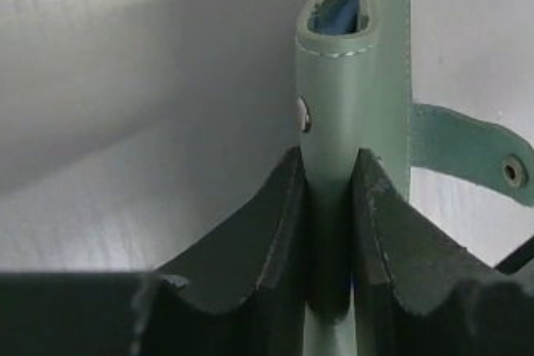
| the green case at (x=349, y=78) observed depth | 112mm |
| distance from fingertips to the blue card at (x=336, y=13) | 38mm |
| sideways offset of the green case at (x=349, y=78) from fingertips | right: 5mm |
